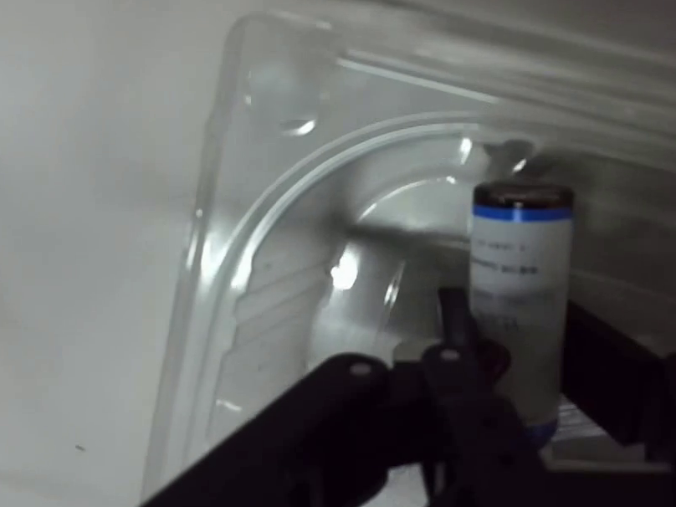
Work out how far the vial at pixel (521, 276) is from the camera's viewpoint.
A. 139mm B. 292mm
A
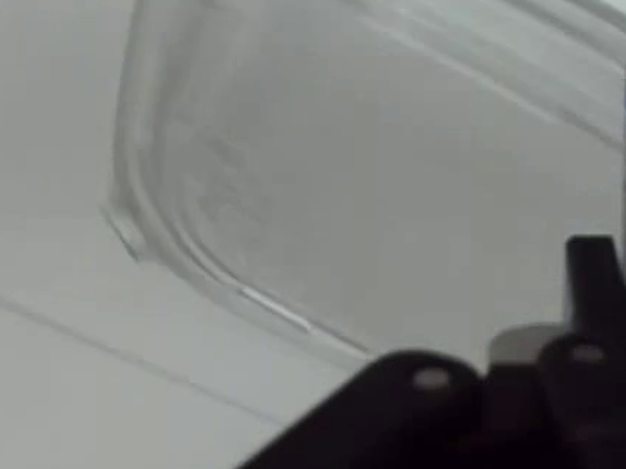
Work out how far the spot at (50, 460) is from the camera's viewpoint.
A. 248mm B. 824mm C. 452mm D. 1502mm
C
